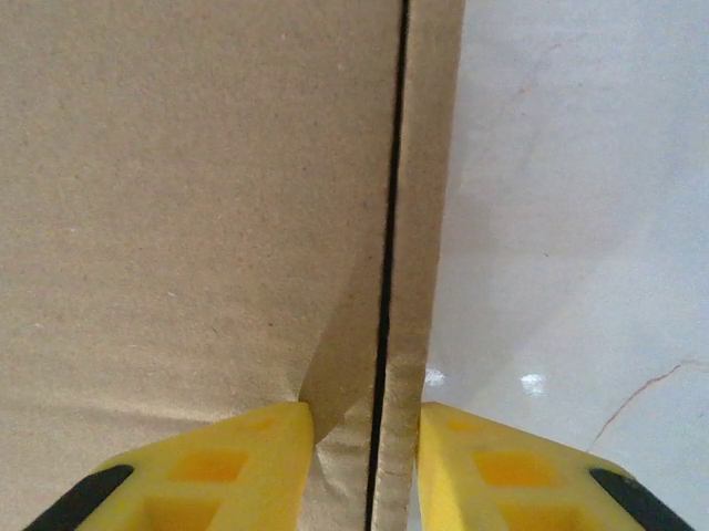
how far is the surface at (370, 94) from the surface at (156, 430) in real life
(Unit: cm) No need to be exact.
12 cm

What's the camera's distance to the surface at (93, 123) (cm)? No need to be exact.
12 cm

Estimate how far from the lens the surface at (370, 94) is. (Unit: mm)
106 mm

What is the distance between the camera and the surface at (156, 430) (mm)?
137 mm

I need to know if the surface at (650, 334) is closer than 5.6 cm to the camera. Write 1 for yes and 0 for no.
0

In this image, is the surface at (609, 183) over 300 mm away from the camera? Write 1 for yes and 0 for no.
0

